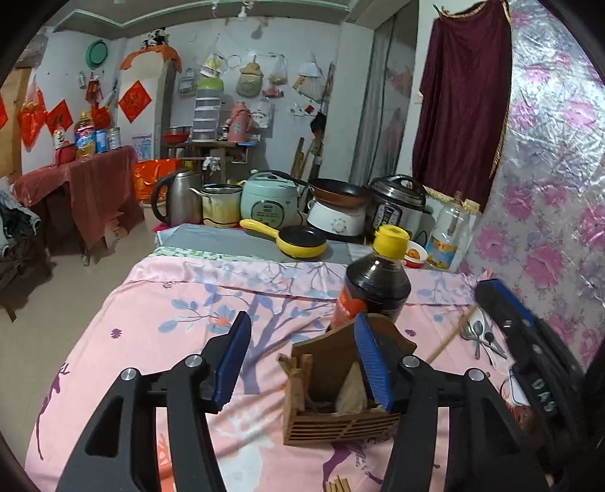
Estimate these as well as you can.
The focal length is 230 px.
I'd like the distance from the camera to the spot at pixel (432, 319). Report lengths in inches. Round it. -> 19 inches
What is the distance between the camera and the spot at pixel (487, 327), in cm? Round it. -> 46 centimetres
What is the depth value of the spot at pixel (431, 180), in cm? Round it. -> 87 centimetres
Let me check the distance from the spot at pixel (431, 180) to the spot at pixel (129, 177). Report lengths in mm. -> 2095 millimetres
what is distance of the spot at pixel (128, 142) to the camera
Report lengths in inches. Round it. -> 62 inches
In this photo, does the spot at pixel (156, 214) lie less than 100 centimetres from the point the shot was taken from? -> yep
